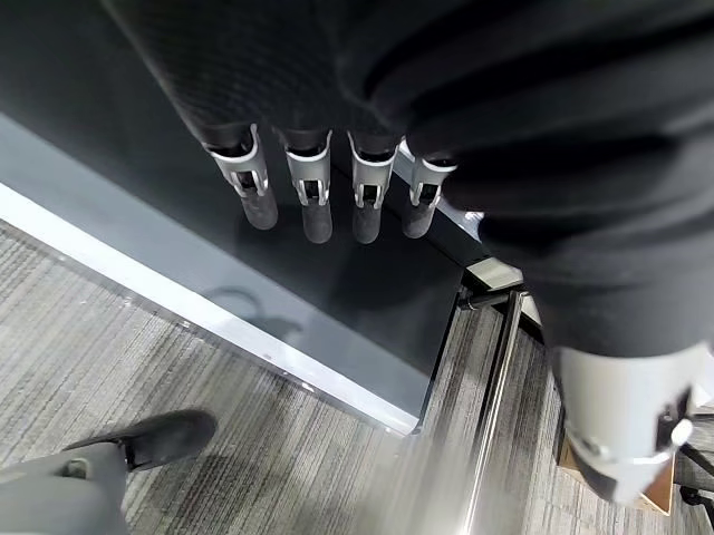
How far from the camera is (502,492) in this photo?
721 millimetres

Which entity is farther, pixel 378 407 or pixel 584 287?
pixel 378 407

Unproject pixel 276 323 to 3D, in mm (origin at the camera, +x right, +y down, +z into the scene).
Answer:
(-120, 49, 470)

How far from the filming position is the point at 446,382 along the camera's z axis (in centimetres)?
75.3

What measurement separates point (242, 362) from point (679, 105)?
57.5 cm

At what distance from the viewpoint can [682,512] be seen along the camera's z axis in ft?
3.440

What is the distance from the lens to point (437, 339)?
1.991 ft

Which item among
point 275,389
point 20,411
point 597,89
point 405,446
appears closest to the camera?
point 597,89

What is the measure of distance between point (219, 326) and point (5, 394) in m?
0.259

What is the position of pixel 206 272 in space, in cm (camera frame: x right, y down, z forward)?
(-19.9, -1.9, 44.1)

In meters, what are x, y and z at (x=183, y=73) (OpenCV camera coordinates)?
(-0.035, -0.041, 0.067)

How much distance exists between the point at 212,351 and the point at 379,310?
26.5 centimetres

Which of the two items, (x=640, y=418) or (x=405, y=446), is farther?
(x=405, y=446)

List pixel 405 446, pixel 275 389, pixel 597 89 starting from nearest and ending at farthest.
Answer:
pixel 597 89 < pixel 275 389 < pixel 405 446

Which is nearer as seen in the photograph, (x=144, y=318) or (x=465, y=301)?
(x=144, y=318)

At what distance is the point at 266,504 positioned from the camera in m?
0.529

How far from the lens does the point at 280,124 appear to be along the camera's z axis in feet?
0.261

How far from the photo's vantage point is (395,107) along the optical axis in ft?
0.205

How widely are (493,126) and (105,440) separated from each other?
0.571m

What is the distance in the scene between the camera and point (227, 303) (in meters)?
0.445

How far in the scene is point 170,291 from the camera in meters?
0.422

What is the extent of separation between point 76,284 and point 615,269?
590 millimetres

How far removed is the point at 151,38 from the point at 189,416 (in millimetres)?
541
